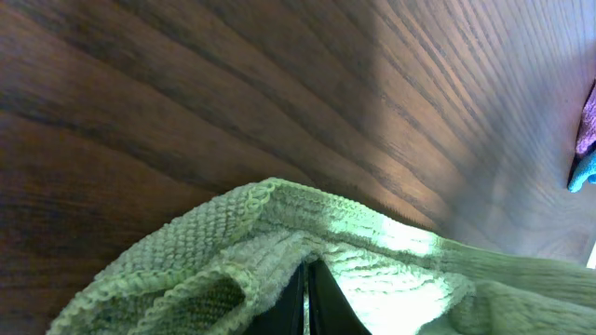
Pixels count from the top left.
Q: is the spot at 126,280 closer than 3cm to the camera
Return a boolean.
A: False
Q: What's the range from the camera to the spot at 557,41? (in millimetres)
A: The spot at 557,41 is at a depth of 208mm.
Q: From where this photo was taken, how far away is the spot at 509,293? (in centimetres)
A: Relative to the camera, the spot at 509,293 sits at a depth of 13.8cm.
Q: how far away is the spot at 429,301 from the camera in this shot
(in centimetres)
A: In camera coordinates, the spot at 429,301 has a depth of 14.3cm.
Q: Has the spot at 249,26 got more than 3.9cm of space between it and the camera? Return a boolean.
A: True
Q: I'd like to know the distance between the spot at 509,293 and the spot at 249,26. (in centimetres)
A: In the real scene, the spot at 509,293 and the spot at 249,26 are separated by 15.7cm, point to point.
